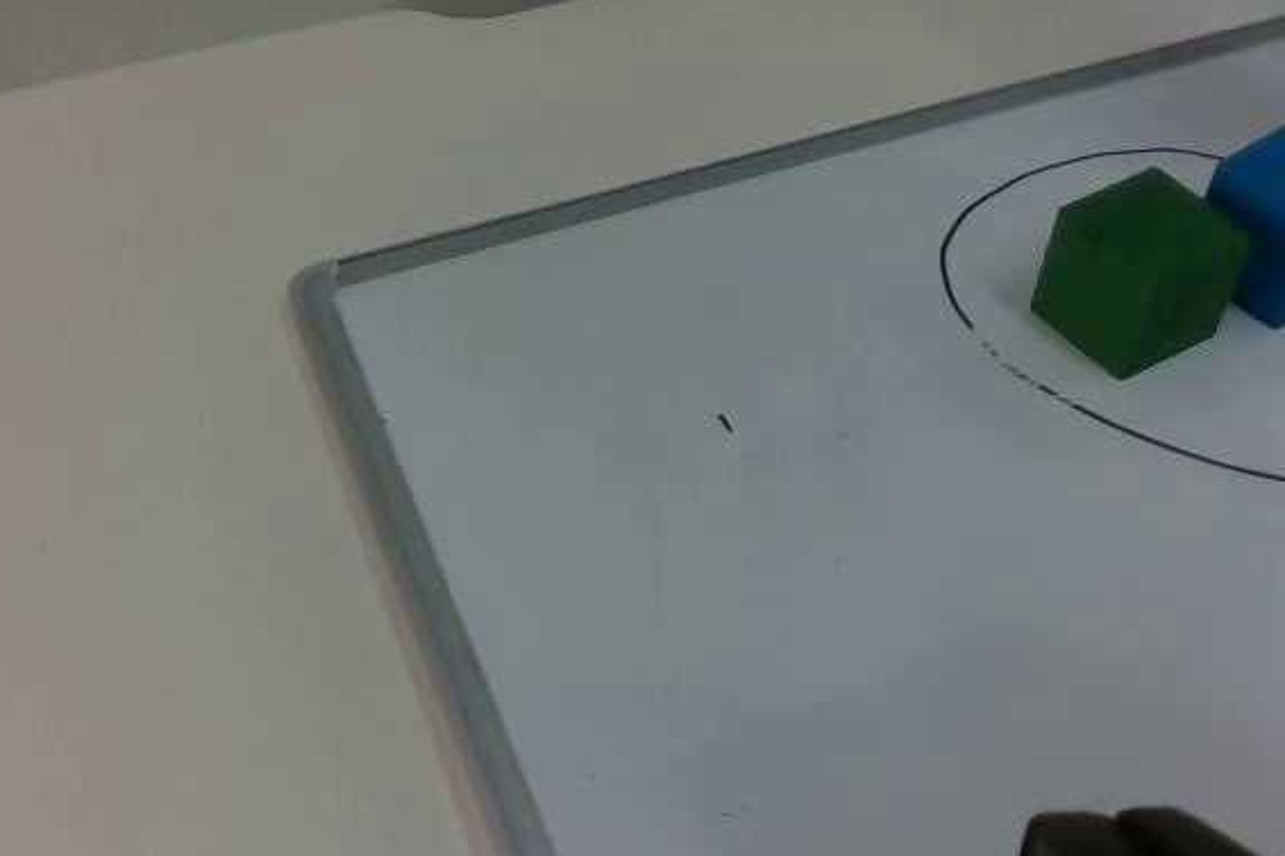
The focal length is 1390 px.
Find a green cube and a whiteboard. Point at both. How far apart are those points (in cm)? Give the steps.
Green cube: at (1140, 264), depth ~ 49.9 cm
Whiteboard: at (827, 582), depth ~ 47.5 cm
Offset in the image plane ~ 16.1 cm
Depth offset = 49.9 - 47.5 = 2.4 cm
Distance = sqrt(offset in the image plane**2 + depth offset**2) = sqrt(16.1**2 + 2.4**2) = 16.3 cm
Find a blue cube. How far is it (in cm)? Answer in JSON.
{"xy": [1247, 189], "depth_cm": 52.5}
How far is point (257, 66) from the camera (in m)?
0.701
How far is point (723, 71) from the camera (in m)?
0.685
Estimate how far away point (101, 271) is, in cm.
59.9
